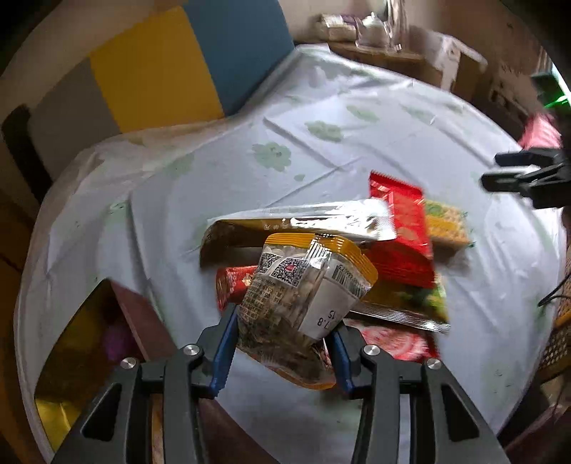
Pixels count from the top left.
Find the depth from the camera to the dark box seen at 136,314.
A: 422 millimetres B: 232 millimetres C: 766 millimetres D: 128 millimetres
D

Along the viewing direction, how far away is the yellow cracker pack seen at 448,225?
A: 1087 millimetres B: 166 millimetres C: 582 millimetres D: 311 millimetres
B

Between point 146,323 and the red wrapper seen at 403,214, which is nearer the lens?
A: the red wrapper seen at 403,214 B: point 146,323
B

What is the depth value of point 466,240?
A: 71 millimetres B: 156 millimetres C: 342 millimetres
B

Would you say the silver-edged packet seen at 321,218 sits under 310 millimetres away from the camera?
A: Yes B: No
A

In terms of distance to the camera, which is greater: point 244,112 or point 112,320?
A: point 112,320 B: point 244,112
B

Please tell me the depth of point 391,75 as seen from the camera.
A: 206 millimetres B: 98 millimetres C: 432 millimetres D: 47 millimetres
C

